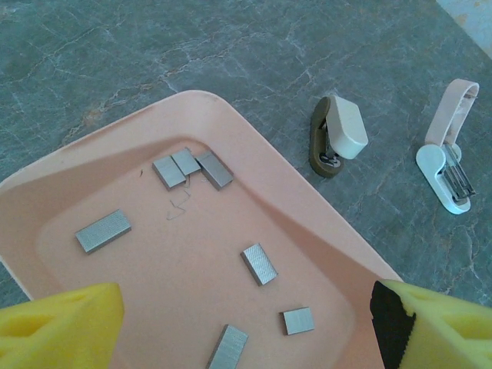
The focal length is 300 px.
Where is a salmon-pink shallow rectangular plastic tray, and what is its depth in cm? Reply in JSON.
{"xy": [180, 270], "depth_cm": 16.9}
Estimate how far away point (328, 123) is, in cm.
22.9
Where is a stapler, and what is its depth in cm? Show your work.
Pixel: (438, 157)
Edge pixels: (444, 206), (448, 85)
Size in the image = √((448 - 444)² + (206 - 85)²) = 121 px
Physical size ≈ 10.3 cm
Distance = focal length × physical size / size in the image = 300 × 10.3 / 121 = 25.5 cm
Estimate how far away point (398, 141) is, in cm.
28.9
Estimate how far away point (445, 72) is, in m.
0.387
